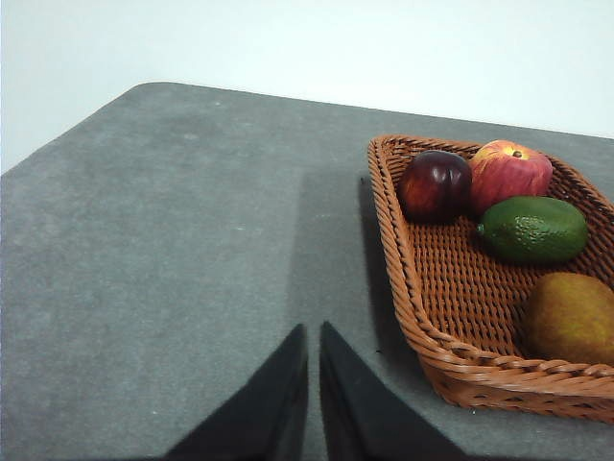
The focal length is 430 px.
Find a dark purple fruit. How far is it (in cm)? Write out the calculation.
Location: (435, 184)
Edges: (434, 150), (434, 223)
Apparent size = 223 - 150 = 73 px
Physical size: about 6.4 cm
Depth = focal length * physical size / apparent size = 430 * 6.4 / 73 = 37.7 cm
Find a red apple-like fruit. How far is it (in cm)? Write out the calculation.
Location: (507, 173)
Edges: (472, 182), (547, 159)
Apparent size = sqrt((547 - 472)^2 + (182 - 159)^2) = 78 px
Physical size: about 6.5 cm
Depth = focal length * physical size / apparent size = 430 * 6.5 / 78 = 35.8 cm
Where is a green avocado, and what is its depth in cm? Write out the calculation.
Location: (533, 229)
Edges: (530, 263), (534, 196)
Apparent size = sqrt((534 - 530)^2 + (263 - 196)^2) = 67 px
Physical size: about 5.3 cm
Depth = focal length * physical size / apparent size = 430 * 5.3 / 67 = 34.0 cm
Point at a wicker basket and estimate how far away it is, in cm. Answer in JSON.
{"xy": [423, 332], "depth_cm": 20.8}
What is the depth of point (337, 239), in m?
0.376
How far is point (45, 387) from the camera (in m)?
0.228
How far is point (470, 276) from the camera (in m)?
0.336
